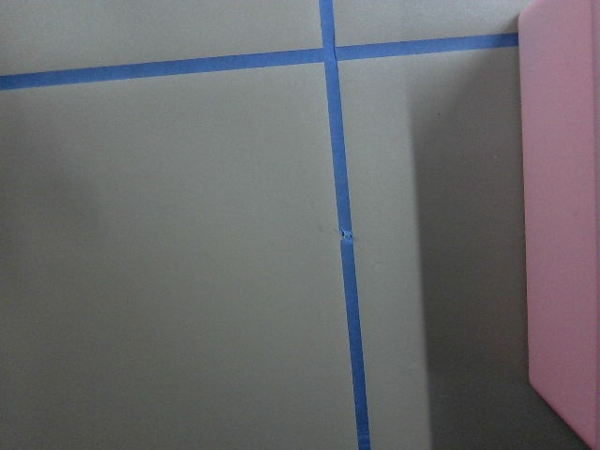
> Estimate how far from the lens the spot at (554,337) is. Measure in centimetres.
The spot at (554,337) sits about 31.4 centimetres away.
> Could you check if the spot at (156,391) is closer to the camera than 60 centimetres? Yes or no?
Yes
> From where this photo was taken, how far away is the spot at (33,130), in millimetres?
Around 317 millimetres.
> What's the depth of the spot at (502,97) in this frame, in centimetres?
That's 33.3 centimetres.
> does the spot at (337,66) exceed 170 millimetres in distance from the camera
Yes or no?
Yes
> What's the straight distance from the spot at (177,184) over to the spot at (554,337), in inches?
Straight line: 11.7 inches.
